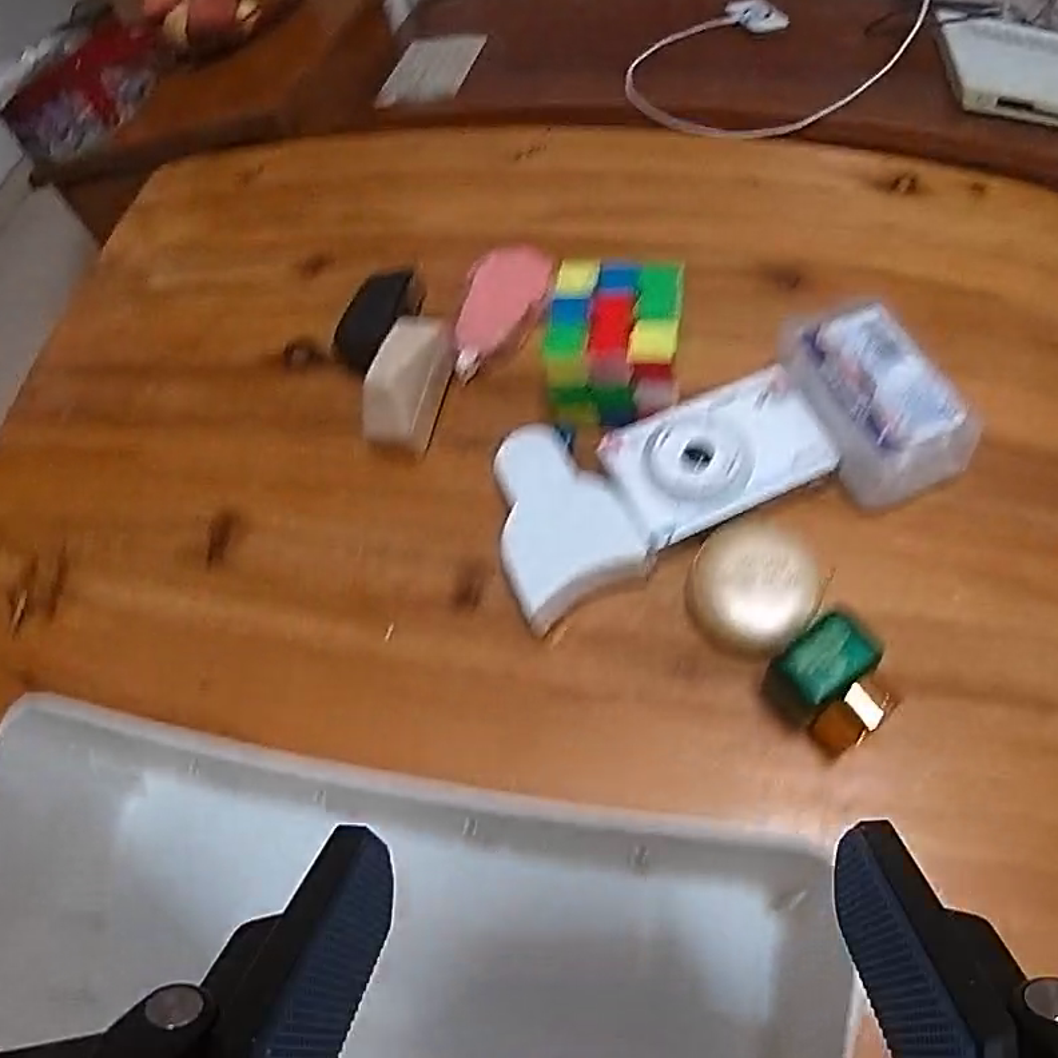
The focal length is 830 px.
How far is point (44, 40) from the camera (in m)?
0.70
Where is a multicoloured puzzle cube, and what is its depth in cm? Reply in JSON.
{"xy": [607, 315], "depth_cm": 31.4}
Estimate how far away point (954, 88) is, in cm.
81.7
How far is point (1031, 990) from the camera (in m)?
0.07
